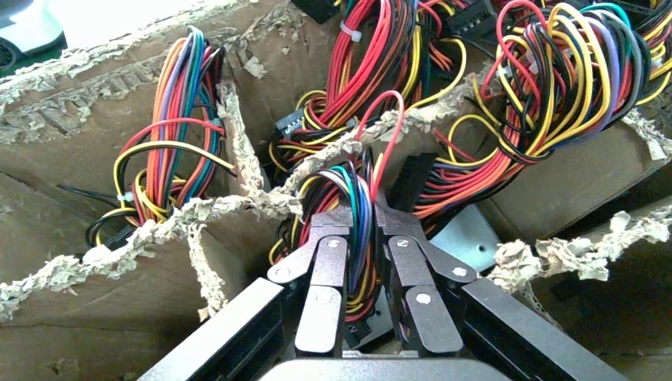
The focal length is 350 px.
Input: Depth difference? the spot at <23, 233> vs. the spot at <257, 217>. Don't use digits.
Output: Three centimetres.
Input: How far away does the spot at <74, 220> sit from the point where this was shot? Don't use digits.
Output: Twenty-two centimetres.
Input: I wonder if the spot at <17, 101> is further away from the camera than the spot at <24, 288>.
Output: Yes.
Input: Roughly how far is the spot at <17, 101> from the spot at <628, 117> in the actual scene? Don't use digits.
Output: Twenty-nine centimetres.
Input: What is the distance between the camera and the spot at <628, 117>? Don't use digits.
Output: Fifteen centimetres.
